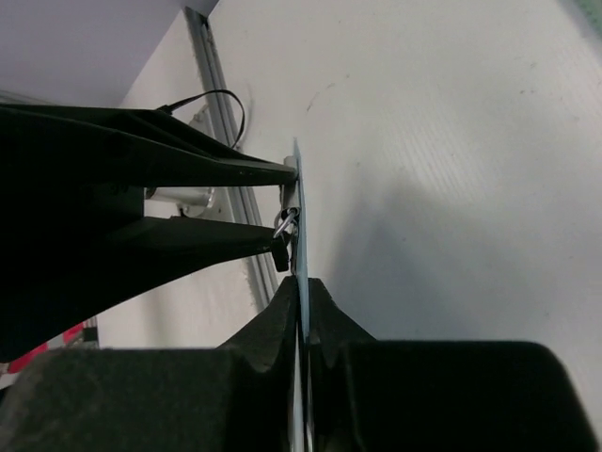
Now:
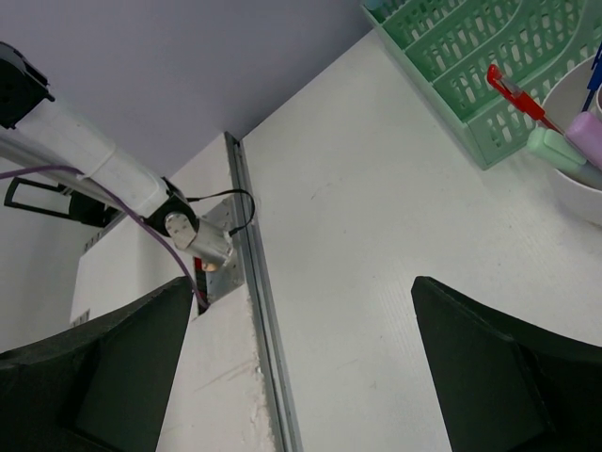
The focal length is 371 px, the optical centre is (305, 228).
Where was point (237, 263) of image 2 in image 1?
[223, 207]
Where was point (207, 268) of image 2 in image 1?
[189, 213]
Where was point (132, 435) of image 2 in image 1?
on the gripper
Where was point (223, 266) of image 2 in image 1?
[208, 207]
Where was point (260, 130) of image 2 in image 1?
out of view
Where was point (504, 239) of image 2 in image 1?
out of view
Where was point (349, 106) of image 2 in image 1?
out of view
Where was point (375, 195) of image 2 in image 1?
[403, 103]
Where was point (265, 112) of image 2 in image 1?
out of view
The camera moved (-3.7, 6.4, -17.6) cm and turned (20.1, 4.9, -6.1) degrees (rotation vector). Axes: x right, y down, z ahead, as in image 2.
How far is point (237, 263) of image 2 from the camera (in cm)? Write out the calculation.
In image 1: (223, 207)
Lens distortion: small
With the camera's turn undone = (223, 207) rotated by (-20.1, -4.9, 6.1) degrees = (180, 330)
Disparity in y = 330 − 263 = 67 px
Pixels from centre = 330 − 228 = 102 px
Depth = (focal length × move down − pixels from centre × move ahead) / disparity = (371 × 6.4 − 102 × (-17.6)) / 67 = (2374.4 − (-1795.2)) / 67 = 4169.6 / 67 = 62.2 cm
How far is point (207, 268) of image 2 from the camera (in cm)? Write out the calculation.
In image 1: (189, 213)
Lens distortion: small
With the camera's turn undone = (189, 213) rotated by (-20.1, -4.9, 6.1) degrees = (142, 333)
Disparity in x = 142 − 207 = -65 px
Pixels from centre = 142 − 305 = -163 px
Depth = (focal length × move right − pixels from centre × move ahead) / disparity = (371 × (-3.7) − (-163) × (-17.6)) / (-65) = (-1372.7 − 2868.8) / (-65) = -4241.5 / (-65) = 65.3 cm
